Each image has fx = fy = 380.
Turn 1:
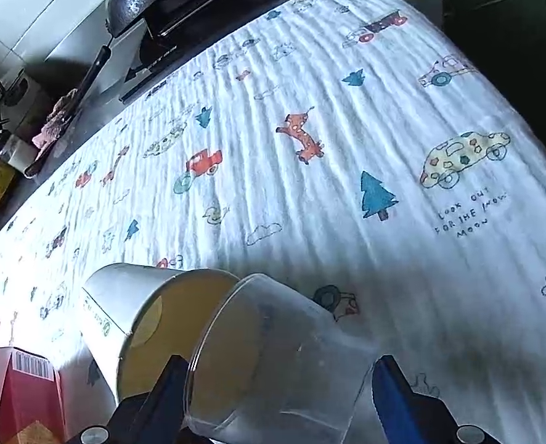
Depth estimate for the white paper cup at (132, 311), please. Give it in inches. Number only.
4.9

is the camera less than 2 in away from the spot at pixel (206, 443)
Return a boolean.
False

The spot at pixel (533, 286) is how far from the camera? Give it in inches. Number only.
4.6

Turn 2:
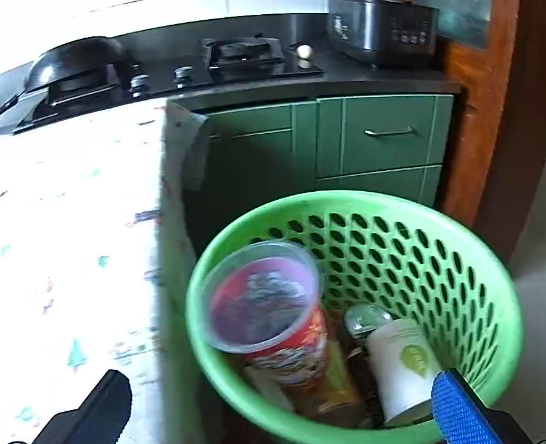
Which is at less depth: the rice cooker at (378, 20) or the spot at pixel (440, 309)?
spot at pixel (440, 309)

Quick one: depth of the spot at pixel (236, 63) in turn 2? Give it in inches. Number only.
36.5

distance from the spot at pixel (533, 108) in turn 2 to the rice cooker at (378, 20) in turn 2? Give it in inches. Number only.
18.4

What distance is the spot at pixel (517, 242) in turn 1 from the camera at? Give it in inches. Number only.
5.0

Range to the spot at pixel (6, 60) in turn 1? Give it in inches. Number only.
32.1

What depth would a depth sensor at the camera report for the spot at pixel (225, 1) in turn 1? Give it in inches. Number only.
21.0

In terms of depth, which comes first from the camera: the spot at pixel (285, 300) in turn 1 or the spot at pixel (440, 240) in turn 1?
spot at pixel (285, 300) in turn 1

